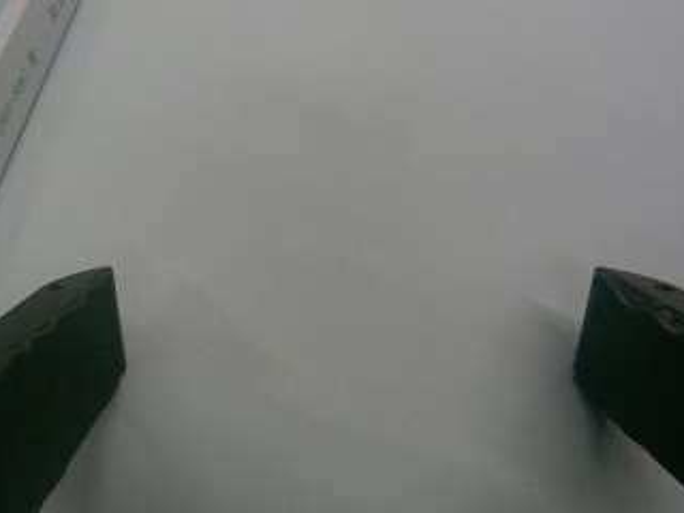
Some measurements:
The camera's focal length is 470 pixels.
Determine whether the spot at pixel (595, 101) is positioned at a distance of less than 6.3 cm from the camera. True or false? false
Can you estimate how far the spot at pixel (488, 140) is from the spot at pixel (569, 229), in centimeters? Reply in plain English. The spot at pixel (569, 229) and the spot at pixel (488, 140) are 3.1 cm apart.
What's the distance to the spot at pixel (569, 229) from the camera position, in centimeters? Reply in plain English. The spot at pixel (569, 229) appears at a camera distance of 11.5 cm.
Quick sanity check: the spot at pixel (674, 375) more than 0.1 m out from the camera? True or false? false
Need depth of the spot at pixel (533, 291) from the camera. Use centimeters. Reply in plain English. The distance between the lens and the spot at pixel (533, 291) is 10.7 cm.
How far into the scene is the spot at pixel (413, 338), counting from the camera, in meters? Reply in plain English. In this image, the depth of the spot at pixel (413, 338) is roughly 0.101 m.
